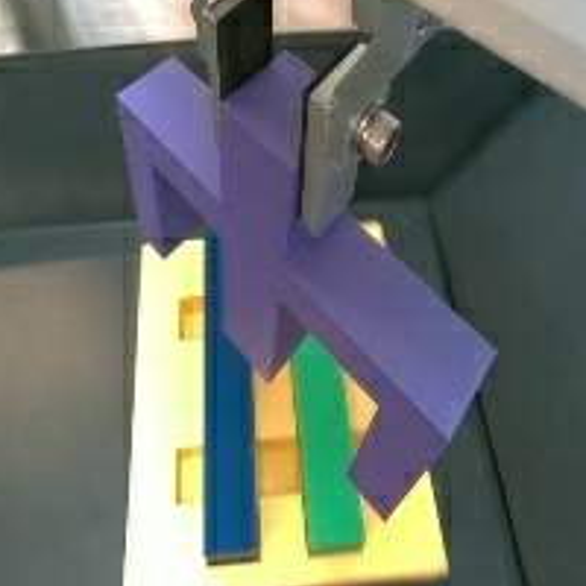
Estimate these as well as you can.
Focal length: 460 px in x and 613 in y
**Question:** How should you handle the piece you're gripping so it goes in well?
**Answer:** Hold it firmly, align its legs, lower it slowly.

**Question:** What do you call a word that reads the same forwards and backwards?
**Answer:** A word that reads the same both ways is called a palindrome.

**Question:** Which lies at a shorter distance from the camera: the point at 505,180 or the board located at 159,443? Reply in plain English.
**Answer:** The board located at 159,443, by the look of it.

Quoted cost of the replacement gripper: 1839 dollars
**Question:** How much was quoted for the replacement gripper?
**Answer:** The replacement gripper was quoted at 1839 dollars.

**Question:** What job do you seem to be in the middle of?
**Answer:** I seem to be assembling coloured pieces on a slotted base.

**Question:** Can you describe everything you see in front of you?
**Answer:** My gripper is holding a purple piece with several arms above a pale yellow base that has rectangular slots in it. A blue bar and a green bar lie side by side on the base. It all sits inside a dark container with sloping walls.

